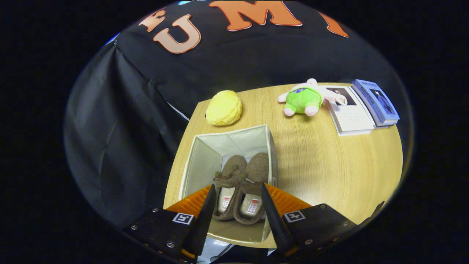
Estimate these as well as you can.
Q: For my lab report, what is the width of the yellow plush ball at column 224, row 108?
A: 13.6 cm
Q: hey which is further back, the pale fabric storage box at column 205, row 150 or the yellow plush ball at column 224, row 108
A: The yellow plush ball
